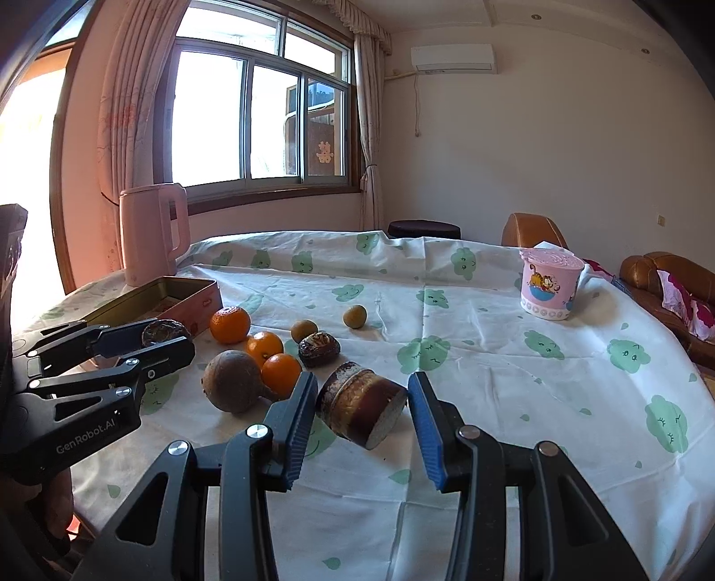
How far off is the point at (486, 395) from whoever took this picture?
8.0 in

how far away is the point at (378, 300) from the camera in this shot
14.8 in

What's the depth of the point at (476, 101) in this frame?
70.0 in

